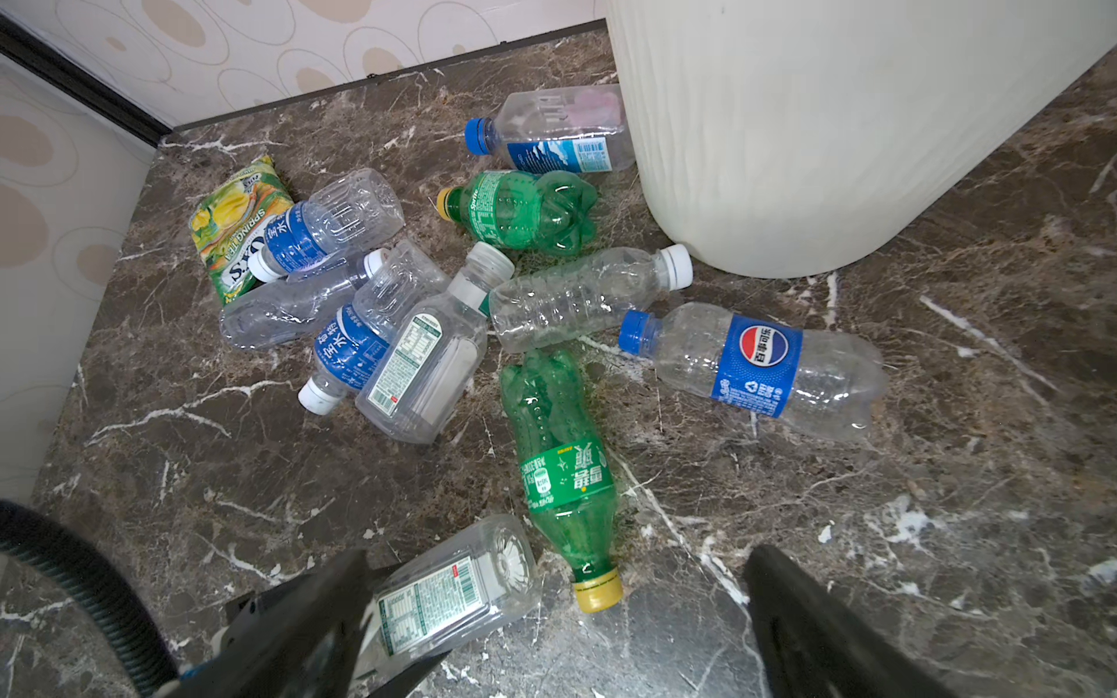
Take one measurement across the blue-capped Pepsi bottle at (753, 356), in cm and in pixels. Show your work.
Actual span: about 5.2 cm
Edge pixels: (743, 408), (761, 321)
Apparent span = sqrt((761 - 743)^2 + (408 - 321)^2) = 89 px
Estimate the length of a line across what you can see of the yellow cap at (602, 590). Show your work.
Actual span: about 2.9 cm
Edge pixels: (578, 600), (621, 584)
Apparent span = sqrt((621 - 578)^2 + (600 - 584)^2) = 46 px
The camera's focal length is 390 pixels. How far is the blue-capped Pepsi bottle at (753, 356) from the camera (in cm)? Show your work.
Depth = focal length * actual span / apparent span = 390 * 5.2 / 89 = 22.8 cm
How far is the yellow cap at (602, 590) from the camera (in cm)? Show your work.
Depth = focal length * actual span / apparent span = 390 * 2.9 / 46 = 24.6 cm
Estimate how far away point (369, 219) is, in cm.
37.4
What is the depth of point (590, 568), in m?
0.246
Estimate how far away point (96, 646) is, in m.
0.389
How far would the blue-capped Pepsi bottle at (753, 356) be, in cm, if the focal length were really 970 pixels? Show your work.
Depth = focal length * actual span / apparent span = 970 * 5.2 / 89 = 56.7 cm
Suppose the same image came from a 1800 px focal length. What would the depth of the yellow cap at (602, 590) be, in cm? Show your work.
Depth = focal length * actual span / apparent span = 1800 * 2.9 / 46 = 113.5 cm
